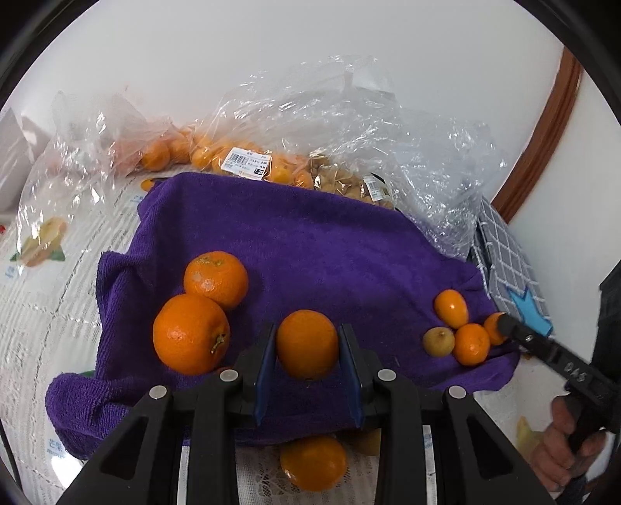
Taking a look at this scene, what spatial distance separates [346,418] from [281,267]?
128mm

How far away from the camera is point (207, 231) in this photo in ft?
0.625

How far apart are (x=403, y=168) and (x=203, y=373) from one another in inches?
12.94

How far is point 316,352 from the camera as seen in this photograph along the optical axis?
98 millimetres

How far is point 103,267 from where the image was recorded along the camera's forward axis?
0.095 metres

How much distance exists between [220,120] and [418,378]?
0.371 meters

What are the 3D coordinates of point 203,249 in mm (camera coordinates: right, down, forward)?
(-83, -16, 178)

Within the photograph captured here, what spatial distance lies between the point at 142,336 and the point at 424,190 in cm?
34.4

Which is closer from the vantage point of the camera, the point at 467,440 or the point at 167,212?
the point at 467,440

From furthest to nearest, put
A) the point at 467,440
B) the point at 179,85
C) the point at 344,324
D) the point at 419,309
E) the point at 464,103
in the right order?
the point at 464,103 → the point at 179,85 → the point at 419,309 → the point at 344,324 → the point at 467,440

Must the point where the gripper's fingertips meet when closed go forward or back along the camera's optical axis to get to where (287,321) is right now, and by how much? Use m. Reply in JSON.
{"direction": "back", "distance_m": 0.022}

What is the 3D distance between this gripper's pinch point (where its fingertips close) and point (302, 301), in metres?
0.047

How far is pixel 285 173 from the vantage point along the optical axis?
27.2 centimetres

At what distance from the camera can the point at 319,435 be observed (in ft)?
0.303

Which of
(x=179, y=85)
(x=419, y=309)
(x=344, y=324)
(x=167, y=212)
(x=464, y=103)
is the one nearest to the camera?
(x=344, y=324)

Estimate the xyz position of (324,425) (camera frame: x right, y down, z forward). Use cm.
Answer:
(0.8, 7.0, 9.0)

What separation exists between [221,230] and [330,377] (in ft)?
0.488

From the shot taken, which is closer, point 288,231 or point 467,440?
point 467,440

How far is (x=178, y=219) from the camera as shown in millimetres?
175

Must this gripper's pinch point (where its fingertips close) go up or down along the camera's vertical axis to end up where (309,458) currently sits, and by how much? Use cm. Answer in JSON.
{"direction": "down", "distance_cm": 5.1}

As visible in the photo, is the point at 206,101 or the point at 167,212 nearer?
the point at 167,212

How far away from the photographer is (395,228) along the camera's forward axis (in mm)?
272

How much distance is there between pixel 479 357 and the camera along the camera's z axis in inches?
6.28

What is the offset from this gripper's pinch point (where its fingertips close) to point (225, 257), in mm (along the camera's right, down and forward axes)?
(-50, -42, 12)

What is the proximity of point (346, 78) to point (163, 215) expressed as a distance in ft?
1.078

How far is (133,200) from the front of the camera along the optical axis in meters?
0.195

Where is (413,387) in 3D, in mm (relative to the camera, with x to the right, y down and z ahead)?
(36, 40, 68)
